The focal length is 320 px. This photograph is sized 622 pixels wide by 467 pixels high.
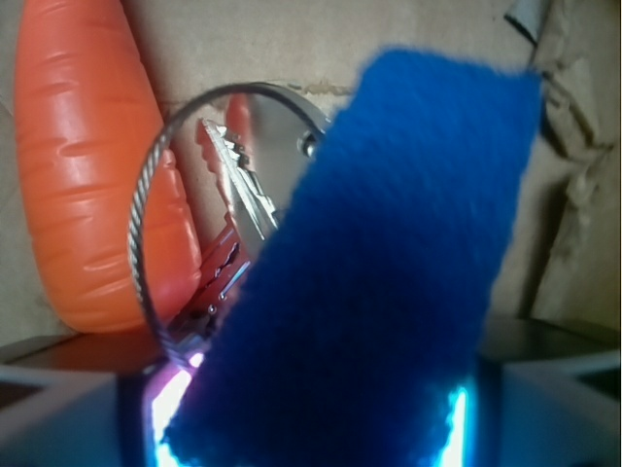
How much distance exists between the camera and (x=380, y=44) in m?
0.061

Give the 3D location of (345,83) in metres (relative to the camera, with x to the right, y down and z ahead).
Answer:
(0.010, -0.030, 0.062)

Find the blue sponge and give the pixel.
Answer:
(389, 273)

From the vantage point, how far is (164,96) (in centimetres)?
6.4

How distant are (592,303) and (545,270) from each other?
0.014 metres

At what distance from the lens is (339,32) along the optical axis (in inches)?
2.39

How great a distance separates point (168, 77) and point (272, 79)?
0.84 inches

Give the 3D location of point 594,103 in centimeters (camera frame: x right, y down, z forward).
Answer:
(6.1, -2.8, 5.8)

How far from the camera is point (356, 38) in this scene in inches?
2.39

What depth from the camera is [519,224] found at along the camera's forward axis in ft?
0.207

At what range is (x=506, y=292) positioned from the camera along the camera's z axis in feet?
0.212

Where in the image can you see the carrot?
(92, 165)

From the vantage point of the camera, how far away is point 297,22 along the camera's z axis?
2.40 inches

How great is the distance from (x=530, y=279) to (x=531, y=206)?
1.5cm

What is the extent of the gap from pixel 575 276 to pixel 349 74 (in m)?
0.063

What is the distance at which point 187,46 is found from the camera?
62mm
